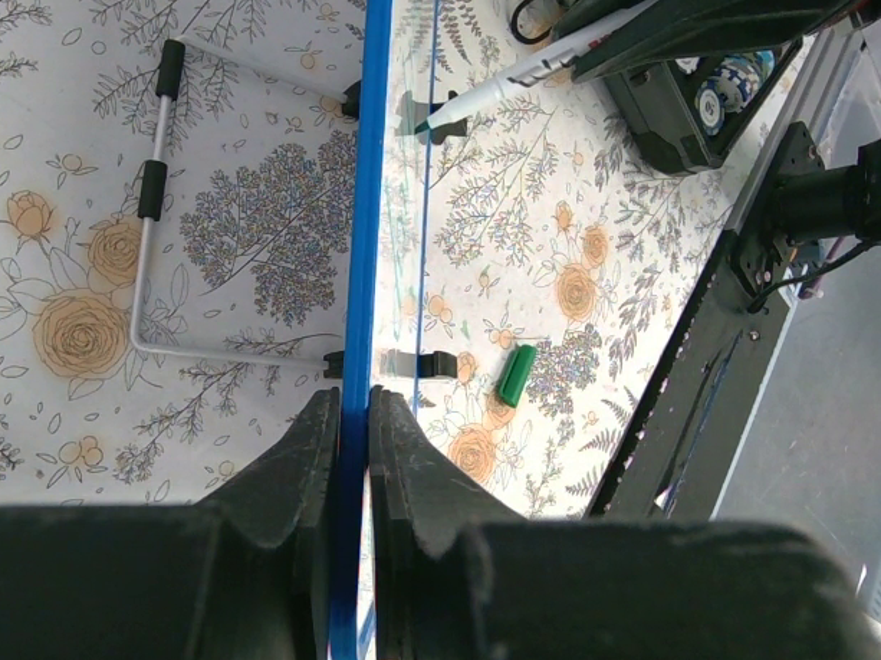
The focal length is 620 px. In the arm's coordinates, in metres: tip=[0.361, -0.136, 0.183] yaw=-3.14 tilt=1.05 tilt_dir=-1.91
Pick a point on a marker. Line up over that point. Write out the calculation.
Marker: pixel (555, 56)
Going straight down, the gripper lands at: (182, 391)
Gap right in the image ≈ 0.088 m
Gap up in the image ≈ 0.121 m
Image right, in the arm's axes = (cos(yaw), sin(yaw)) = (cos(-3.14), sin(-3.14)) = (-1.000, -0.002)
Image up, in the arm's axes = (-sin(yaw), cos(yaw)) = (0.002, -1.000)
Move = gap right × image right + gap up × image up = 0.088 × (-1.000, -0.002) + 0.121 × (0.002, -1.000) = (-0.088, -0.121) m
New position = tip + move = (0.361, -0.136) + (-0.088, -0.121) = (0.273, -0.257) m
Distance to move = √((-0.088)² + (-0.121)²) = 0.150 m
Lined up before the move (within 0.02 m)? 0.150 ≥ 0.02, so no
